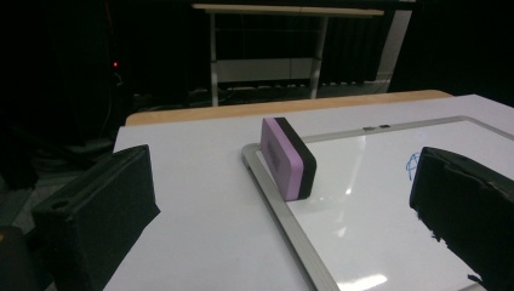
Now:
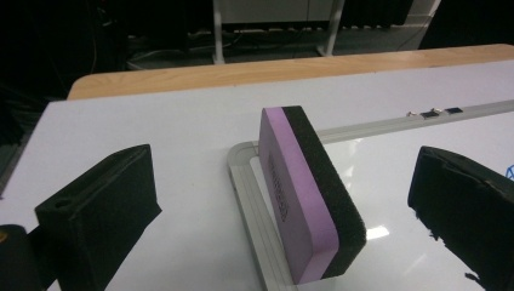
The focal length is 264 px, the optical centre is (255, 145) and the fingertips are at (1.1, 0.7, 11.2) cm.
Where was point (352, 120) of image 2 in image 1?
[322, 133]
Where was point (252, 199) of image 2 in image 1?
[258, 168]
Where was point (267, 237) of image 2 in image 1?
[268, 184]
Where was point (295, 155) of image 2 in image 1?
[282, 135]
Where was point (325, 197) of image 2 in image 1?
[301, 156]
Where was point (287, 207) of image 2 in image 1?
[279, 161]
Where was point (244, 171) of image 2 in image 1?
[252, 157]
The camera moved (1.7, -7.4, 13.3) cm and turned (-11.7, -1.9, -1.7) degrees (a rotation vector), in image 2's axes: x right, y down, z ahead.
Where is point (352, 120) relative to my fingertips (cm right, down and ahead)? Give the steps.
Match in image 1: (322, 133)
Lens distortion: small
With the camera's turn undone = (322, 133) rotated by (11.7, 1.9, 1.7) degrees = (335, 80)
Disparity in y = 80 - 120 = -40 px
Pixels from centre = 80 - 145 = -65 px
Depth = (focal length * move down - pixels from centre * move ahead) / disparity = (264 * (-7.4) - (-65) * 13.3) / (-40) = (-1953.6 - (-864.5)) / (-40) = -1089.1 / (-40) = 27.2 cm
Right of the camera = (x - centre x) * depth / focal length = (352 - 255) * 27.2 / 264 = 10.0 cm
Down from the camera = (y - centre y) * depth / focal length = (120 - 145) * 27.2 / 264 = -2.6 cm
From the fingertips = (right, down, depth) - fingertips = (10.0, -2.6, 27.2) - (1.1, 0.7, 11.2) = (8.9, -3.3, 16.0) cm
Between the fingers? no
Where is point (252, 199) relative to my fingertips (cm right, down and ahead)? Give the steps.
Match in image 1: (258, 168)
Lens distortion: small
With the camera's turn undone = (258, 168) rotated by (11.7, 1.9, 1.7) degrees = (267, 114)
Disparity in y = 114 - 199 = -85 px
Pixels from centre = 114 - 145 = -31 px
Depth = (focal length * move down - pixels from centre * move ahead) / disparity = (264 * (-7.4) - (-31) * 13.3) / (-85) = (-1953.6 - (-412.3)) / (-85) = -1541.3 / (-85) = 18.1 cm
Right of the camera = (x - centre x) * depth / focal length = (252 - 255) * 18.1 / 264 = -0.2 cm
Down from the camera = (y - centre y) * depth / focal length = (199 - 145) * 18.1 / 264 = 3.7 cm
From the fingertips = (right, down, depth) - fingertips = (-0.2, 3.7, 18.1) - (1.1, 0.7, 11.2) = (-1.3, 3.0, 6.9) cm
Between the fingers? no
